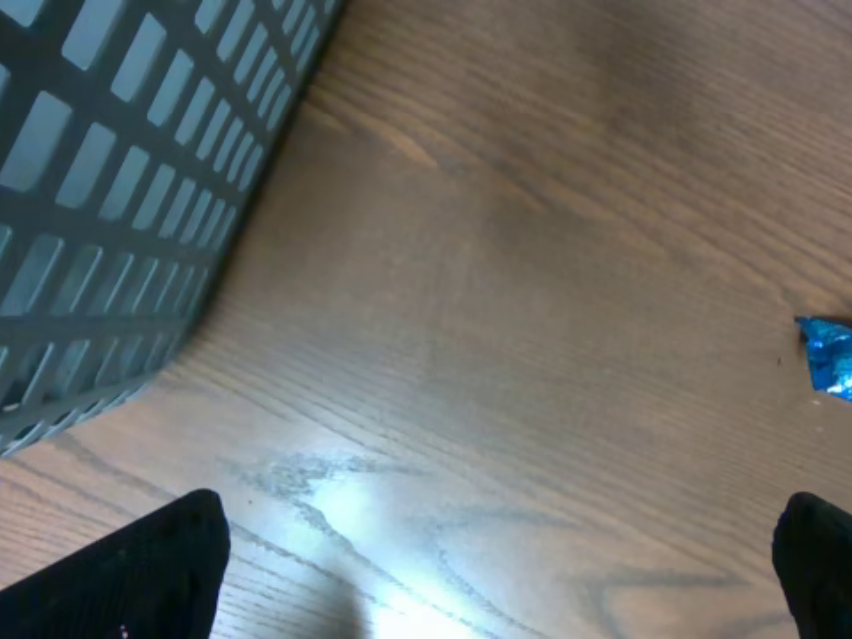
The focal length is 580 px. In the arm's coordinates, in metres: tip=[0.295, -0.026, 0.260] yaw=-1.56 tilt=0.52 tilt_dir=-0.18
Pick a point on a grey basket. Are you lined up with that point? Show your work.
Grey basket: at (109, 103)
Going straight down, the gripper lands at: (448, 394)
Offset right in the image ≈ -0.111 m
Offset up in the image ≈ 0.103 m
Image right, in the arm's axes = (cos(yaw), sin(yaw)) = (cos(-1.56), sin(-1.56)) = (0.011, -1.000)
Image up, in the arm's axes = (-sin(yaw), cos(yaw)) = (1.000, 0.011)
Move = offset right * image right + offset up * image up = -0.111 * (0.011, -1.000) + 0.103 * (1.000, 0.011) = (0.102, 0.112) m
New position = tip + move = (0.295, -0.026) + (0.102, 0.112) = (0.397, 0.086) m
Length of the move = sqrt(0.102^2 + 0.112^2) = 0.151 m
Lined up (within 0.02 m)? 0.151 >= 0.02, so no
